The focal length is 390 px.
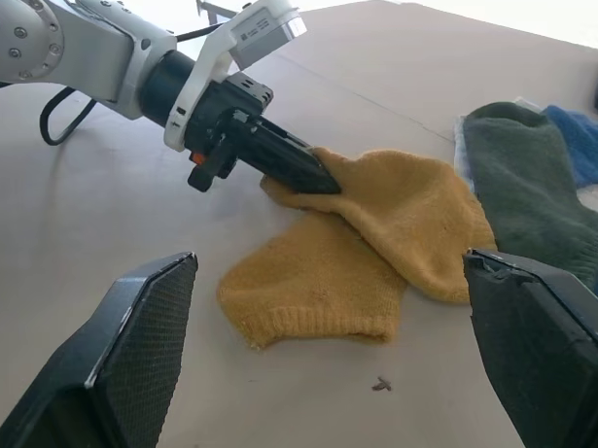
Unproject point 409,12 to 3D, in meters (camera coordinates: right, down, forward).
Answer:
(0.206, -0.394, 0.706)

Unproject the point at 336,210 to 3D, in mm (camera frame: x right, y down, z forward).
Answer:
(24, -9, 248)

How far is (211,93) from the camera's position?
0.240 m

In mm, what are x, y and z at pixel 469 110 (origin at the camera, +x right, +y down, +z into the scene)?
(173, -116, 390)

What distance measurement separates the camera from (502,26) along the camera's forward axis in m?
0.632

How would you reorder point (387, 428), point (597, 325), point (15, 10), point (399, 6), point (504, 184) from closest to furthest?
point (597, 325) → point (387, 428) → point (15, 10) → point (504, 184) → point (399, 6)

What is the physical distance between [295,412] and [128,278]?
0.117 metres

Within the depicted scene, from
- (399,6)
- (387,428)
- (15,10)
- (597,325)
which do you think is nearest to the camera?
(597,325)

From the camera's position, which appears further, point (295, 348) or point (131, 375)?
point (295, 348)

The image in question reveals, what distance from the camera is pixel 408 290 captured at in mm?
217

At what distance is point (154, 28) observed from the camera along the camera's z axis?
238 millimetres

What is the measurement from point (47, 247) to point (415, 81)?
40.5cm

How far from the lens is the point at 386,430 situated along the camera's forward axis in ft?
0.525

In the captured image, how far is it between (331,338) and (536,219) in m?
0.147

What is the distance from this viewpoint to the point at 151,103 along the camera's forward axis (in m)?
0.252

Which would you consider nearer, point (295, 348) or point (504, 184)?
point (295, 348)

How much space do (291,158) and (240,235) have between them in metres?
0.060

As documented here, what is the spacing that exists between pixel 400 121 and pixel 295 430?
0.298 meters

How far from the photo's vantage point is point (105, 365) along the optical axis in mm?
58

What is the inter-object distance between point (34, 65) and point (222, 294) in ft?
0.572

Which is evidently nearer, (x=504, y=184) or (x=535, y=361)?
(x=535, y=361)

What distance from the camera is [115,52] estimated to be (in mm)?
232

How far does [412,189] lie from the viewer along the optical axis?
0.797 ft
